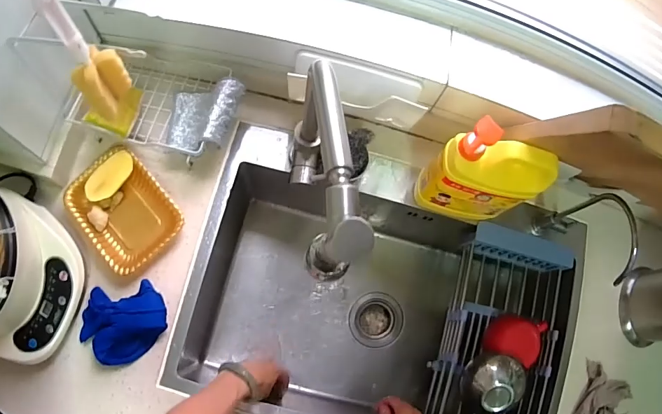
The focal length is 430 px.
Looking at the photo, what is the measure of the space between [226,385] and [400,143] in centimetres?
46.0

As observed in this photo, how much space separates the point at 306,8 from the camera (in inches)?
24.01

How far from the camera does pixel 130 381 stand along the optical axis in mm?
559

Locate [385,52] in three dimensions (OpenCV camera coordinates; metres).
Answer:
(0.083, -0.225, 0.602)

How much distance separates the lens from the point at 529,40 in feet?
2.029

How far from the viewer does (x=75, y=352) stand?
1.824 ft

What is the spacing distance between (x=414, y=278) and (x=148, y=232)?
536 mm

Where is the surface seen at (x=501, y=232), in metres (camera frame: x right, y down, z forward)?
(0.318, 0.046, 0.761)

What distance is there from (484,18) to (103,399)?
844 mm

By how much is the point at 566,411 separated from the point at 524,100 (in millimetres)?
538

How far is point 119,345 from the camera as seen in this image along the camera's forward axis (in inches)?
21.84

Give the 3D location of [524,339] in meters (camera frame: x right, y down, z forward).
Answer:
(0.344, 0.226, 0.677)

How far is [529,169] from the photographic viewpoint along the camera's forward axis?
0.505 meters

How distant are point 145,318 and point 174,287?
6.7 centimetres

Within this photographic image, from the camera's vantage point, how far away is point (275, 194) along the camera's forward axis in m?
0.854

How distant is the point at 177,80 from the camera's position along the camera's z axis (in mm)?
666

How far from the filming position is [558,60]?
2.046 ft
